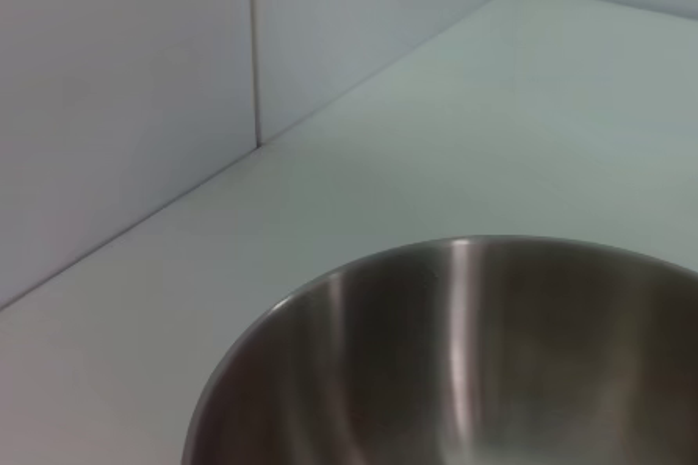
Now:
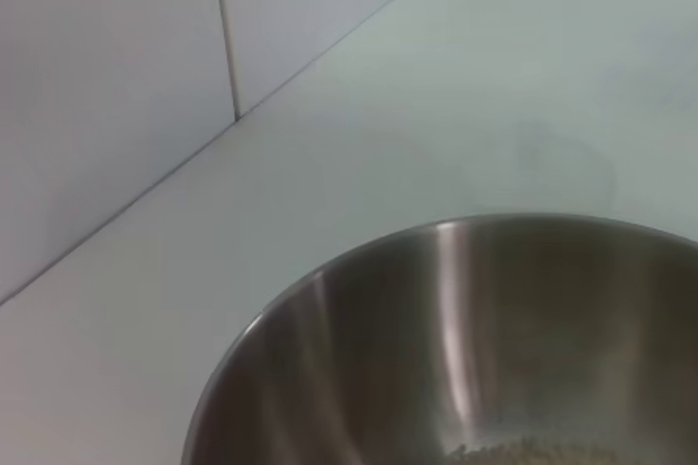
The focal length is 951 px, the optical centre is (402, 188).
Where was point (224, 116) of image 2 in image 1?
[246, 142]
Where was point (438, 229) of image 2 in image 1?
[453, 245]
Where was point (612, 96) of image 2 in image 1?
[622, 150]
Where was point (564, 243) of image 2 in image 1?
[571, 268]
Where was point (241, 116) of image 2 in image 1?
[263, 143]
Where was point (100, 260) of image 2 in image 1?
[119, 267]
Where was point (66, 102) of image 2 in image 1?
[102, 110]
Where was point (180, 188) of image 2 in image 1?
[200, 206]
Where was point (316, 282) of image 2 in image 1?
[333, 282]
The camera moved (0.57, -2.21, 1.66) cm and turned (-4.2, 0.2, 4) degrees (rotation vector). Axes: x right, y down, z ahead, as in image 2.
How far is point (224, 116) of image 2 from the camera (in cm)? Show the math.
In image 1: (246, 142)
Lens distortion: small
Corrected for the turn = (246, 142) rotated by (4.2, -0.2, -4) degrees = (236, 83)
Disparity in y = 83 - 116 = -33 px
Pixels from centre = 83 - 188 = -105 px
Depth = (focal length · move down - pixels from centre · move ahead) / disparity = (951 · (-2.21) - (-105) · 1.66) / (-33) = (-2101.71 - (-174.3)) / (-33) = -1927.41 / (-33) = 58.4 cm
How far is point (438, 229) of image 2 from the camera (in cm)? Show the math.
In image 1: (453, 245)
Lens distortion: small
Corrected for the turn = (453, 245) rotated by (4.2, -0.2, -4) degrees = (451, 172)
Disparity in y = 172 - 229 = -57 px
Pixels from centre = 172 - 188 = -16 px
Depth = (focal length · move down - pixels from centre · move ahead) / disparity = (951 · (-2.21) - (-16) · 1.66) / (-57) = (-2101.71 - (-26.56)) / (-57) = -2075.15 / (-57) = 36.4 cm
